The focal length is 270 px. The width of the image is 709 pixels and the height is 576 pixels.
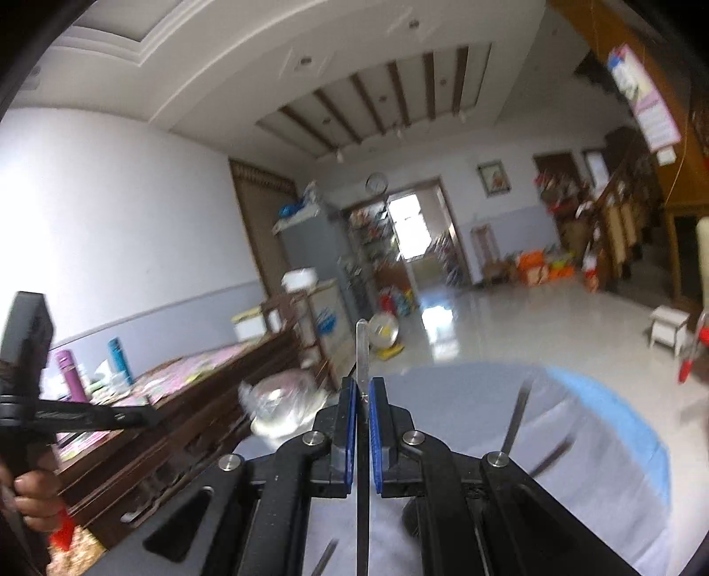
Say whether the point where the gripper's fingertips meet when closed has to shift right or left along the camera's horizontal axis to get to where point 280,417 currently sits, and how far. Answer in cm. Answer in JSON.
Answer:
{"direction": "left", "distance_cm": 16.0}

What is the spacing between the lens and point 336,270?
2941mm

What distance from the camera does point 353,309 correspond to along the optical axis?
2958mm

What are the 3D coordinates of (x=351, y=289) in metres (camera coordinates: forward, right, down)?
(3.053, -0.073, -0.253)

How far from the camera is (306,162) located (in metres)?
3.514

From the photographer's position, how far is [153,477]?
38.3 centimetres

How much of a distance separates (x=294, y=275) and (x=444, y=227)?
303.3 cm

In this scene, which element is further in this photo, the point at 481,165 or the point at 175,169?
the point at 481,165

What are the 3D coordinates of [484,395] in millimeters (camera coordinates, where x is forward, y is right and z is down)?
(525, 271, 179)

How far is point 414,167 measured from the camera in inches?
158.35

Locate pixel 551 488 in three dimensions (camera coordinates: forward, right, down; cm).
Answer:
(23.3, 25.5, 23.1)

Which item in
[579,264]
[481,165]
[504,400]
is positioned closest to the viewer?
[504,400]

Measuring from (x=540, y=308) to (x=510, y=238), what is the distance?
6.253ft

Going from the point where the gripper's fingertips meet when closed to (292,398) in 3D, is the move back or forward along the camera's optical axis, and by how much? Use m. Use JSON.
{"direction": "forward", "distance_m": 0.396}

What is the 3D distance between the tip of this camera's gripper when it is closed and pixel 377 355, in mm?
2755

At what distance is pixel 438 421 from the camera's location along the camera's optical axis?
1.640ft

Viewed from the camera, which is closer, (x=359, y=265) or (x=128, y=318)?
(x=128, y=318)

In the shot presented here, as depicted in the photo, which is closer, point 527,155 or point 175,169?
point 175,169

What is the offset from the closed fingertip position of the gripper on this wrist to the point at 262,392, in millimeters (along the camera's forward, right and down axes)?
(408, -204, 134)

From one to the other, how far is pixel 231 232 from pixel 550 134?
5.204 meters

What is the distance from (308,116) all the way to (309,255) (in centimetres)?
165.3

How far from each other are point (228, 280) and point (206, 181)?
98.1 cm

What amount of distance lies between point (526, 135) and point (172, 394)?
541.7 centimetres

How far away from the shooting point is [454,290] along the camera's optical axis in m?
4.633

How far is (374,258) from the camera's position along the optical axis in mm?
4591

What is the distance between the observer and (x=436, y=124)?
329.0 centimetres

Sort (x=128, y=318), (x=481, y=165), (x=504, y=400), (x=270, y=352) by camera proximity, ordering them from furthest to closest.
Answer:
(x=481, y=165) > (x=128, y=318) > (x=270, y=352) > (x=504, y=400)
